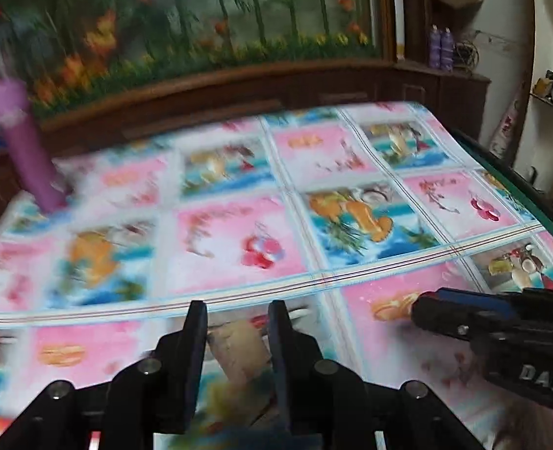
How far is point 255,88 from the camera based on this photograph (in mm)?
1110

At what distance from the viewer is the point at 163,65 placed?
1049mm

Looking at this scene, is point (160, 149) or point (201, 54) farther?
point (201, 54)

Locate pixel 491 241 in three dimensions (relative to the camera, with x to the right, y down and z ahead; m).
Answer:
(0.243, 0.015, 0.274)

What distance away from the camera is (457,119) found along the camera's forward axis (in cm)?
125.2

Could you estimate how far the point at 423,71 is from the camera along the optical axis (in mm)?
1137

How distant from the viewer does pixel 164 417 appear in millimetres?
62

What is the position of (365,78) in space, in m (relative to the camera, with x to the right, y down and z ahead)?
(0.416, -0.646, 1.197)

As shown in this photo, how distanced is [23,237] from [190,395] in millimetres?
421

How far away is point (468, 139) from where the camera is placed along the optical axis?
17.90 inches

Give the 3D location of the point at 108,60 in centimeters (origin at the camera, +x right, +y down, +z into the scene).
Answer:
(-64.6, -67.3, 94.0)

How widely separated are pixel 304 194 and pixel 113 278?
23.0 cm

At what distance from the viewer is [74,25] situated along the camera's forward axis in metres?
0.800

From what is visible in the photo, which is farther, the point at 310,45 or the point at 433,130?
the point at 310,45

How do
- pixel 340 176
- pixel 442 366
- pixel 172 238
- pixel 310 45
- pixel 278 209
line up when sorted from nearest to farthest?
pixel 442 366
pixel 172 238
pixel 278 209
pixel 340 176
pixel 310 45

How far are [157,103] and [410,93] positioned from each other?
1.121 metres

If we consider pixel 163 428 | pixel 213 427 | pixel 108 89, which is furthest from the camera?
pixel 108 89

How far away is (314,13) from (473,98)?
0.887m

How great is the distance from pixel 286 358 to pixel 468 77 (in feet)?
5.287

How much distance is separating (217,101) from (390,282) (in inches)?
41.59

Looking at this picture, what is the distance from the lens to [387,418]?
0.216ft

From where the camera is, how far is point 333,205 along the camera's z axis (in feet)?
1.095

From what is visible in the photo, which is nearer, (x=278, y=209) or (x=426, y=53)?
(x=278, y=209)
